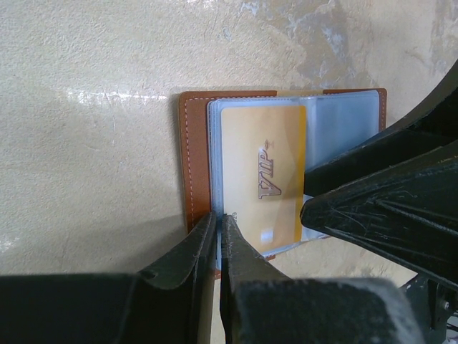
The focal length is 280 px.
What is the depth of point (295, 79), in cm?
17.4
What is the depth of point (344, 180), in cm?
16.9
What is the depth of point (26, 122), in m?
0.105
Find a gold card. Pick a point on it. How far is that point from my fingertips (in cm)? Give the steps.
Where the fingertips would meet: pixel (218, 220), depth ≈ 14.8 cm
Gold card: pixel (262, 137), depth ≈ 15.0 cm
Ahead = object depth - fingertip depth = 15.0 - 14.8 = 0.2 cm
Right of the fingertips ≈ 2.4 cm
Down from the fingertips ≈ -4.4 cm
Straight-line distance = √(ahead² + right² + down²) = √(0.2² + 2.4² + (-4.4)²) = 5.0 cm
